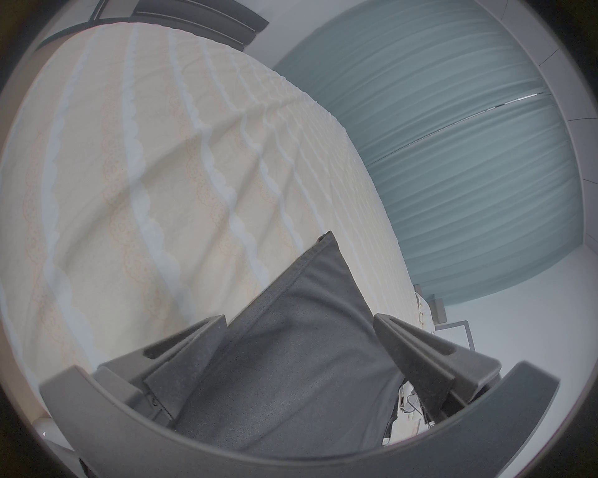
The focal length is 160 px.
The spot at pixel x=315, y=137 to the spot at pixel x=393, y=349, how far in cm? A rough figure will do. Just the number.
50
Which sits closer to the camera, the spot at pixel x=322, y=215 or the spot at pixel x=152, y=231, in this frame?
spot at pixel x=152, y=231
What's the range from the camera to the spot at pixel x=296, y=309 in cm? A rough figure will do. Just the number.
17
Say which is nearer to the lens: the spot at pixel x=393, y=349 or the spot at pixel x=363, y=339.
spot at pixel x=393, y=349
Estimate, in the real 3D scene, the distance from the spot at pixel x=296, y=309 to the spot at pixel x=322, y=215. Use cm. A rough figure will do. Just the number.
18
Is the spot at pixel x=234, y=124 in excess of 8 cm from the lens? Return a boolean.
true
